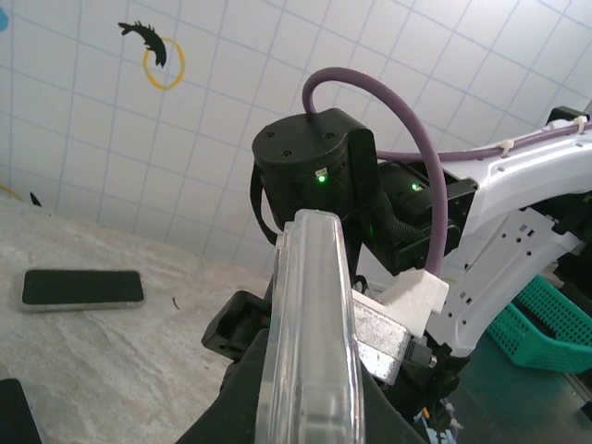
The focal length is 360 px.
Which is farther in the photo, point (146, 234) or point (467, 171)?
point (146, 234)

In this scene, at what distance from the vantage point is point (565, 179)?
0.33 meters

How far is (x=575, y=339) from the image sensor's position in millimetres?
817

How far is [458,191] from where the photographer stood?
0.866 ft

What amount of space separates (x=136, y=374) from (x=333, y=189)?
36.4 cm

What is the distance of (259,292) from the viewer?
0.65 m

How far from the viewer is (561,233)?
15.04 inches

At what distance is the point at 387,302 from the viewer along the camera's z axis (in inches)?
5.89

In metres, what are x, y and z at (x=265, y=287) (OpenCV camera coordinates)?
(-0.056, 0.117, 0.674)

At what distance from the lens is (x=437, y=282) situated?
0.529 ft

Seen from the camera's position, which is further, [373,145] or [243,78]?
[243,78]

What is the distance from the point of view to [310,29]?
0.59 metres

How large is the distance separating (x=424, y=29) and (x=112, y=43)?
510 millimetres

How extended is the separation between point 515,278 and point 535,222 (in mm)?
68

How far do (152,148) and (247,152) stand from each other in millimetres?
173

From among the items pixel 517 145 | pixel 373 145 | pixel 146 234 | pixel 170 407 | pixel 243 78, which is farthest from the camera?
pixel 146 234

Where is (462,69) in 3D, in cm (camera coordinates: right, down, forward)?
(29.5, -27.0, 63.1)
